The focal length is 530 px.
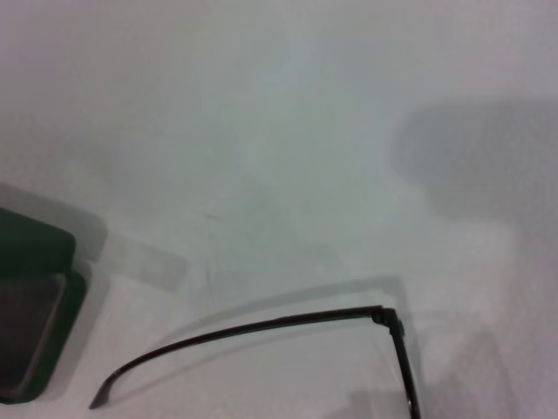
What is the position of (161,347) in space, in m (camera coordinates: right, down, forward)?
(-0.060, 0.067, 0.259)

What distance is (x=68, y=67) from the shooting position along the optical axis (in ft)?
1.048

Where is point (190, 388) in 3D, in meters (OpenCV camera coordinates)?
(-0.045, 0.084, 0.252)

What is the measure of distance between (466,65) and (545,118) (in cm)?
4.7

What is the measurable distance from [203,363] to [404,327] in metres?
0.096

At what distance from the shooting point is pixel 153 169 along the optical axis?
0.287 m

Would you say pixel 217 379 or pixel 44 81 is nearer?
pixel 217 379

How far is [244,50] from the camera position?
0.982 feet

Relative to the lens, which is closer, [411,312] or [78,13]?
[411,312]

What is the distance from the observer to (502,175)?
25.3cm

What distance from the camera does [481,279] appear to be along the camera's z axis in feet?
0.794

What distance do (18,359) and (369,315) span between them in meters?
0.170

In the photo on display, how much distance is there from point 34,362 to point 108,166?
10.8cm

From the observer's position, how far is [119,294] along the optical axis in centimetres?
27.1

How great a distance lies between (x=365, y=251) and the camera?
0.254m

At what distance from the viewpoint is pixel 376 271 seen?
0.823ft

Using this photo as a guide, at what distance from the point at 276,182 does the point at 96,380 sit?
132mm

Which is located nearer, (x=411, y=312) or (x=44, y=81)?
(x=411, y=312)

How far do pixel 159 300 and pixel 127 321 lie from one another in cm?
1.9

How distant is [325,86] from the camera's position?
0.915 feet

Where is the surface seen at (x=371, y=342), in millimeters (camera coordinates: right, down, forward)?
(40, 60, 243)
